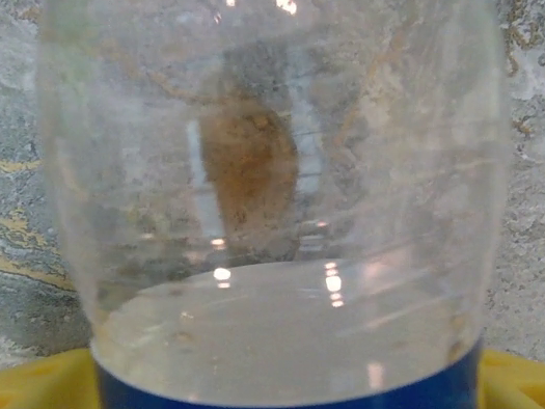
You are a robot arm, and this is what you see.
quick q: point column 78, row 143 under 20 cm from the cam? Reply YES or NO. YES
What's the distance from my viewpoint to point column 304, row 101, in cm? about 9.5 cm
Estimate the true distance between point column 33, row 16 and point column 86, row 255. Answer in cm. about 5.3 cm
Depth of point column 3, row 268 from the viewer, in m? about 0.088 m
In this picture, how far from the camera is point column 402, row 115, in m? about 0.099 m
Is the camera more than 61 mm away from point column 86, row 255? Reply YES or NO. YES
